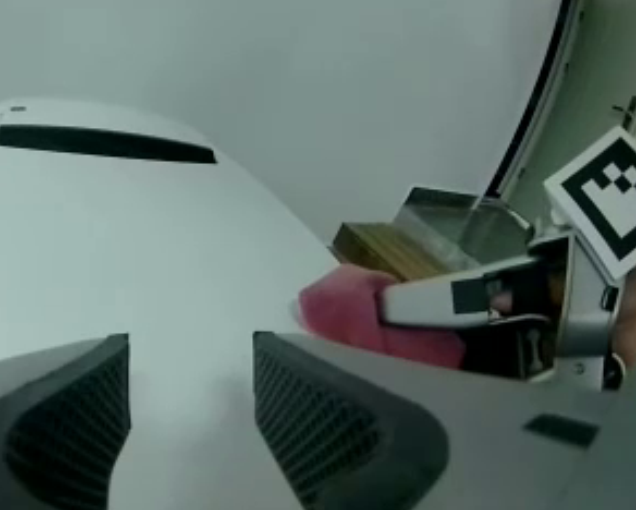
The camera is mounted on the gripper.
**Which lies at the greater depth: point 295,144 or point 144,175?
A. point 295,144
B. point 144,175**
A.

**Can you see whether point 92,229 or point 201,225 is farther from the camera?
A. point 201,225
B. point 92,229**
A.

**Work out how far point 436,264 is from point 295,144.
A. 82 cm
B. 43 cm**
A.

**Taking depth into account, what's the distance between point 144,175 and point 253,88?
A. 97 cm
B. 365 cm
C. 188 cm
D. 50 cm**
D.

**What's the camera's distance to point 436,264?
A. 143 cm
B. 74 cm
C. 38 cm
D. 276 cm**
A.

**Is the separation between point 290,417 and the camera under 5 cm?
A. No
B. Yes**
A.

